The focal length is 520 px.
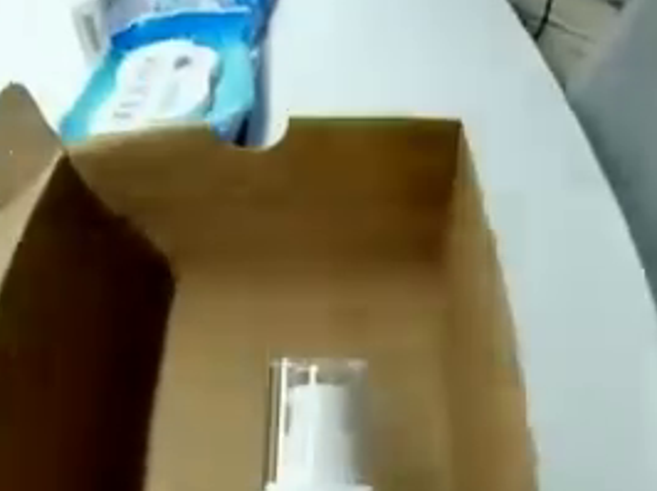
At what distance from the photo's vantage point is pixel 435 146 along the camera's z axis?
0.192 meters

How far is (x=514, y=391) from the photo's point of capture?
125mm

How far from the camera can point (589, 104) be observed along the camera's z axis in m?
0.341

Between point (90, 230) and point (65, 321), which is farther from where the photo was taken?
point (90, 230)

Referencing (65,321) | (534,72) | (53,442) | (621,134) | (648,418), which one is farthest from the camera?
(534,72)

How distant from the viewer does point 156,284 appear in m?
0.245

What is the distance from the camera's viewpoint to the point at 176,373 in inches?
8.70

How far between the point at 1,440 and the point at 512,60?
0.406 meters

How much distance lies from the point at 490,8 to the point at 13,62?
447mm

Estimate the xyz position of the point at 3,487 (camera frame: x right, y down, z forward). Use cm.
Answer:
(-10.2, 7.2, 12.7)

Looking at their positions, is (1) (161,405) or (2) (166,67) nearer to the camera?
(1) (161,405)

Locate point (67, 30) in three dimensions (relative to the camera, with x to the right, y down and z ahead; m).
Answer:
(-0.253, -0.222, 0.443)

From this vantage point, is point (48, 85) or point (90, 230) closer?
point (90, 230)

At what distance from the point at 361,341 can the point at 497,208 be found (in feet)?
0.370

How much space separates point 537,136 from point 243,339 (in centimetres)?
22.7

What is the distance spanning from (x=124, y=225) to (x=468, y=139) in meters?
0.148

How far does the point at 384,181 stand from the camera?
0.676ft

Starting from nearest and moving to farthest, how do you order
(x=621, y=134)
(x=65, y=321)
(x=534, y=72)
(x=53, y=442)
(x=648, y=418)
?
1. (x=53, y=442)
2. (x=65, y=321)
3. (x=648, y=418)
4. (x=621, y=134)
5. (x=534, y=72)

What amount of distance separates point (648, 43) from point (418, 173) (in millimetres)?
233

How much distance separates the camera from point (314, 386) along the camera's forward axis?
0.354 ft

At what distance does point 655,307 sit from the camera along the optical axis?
0.783ft

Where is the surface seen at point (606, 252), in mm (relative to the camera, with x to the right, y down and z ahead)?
(153, 0, 260)

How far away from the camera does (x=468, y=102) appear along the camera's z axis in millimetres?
339
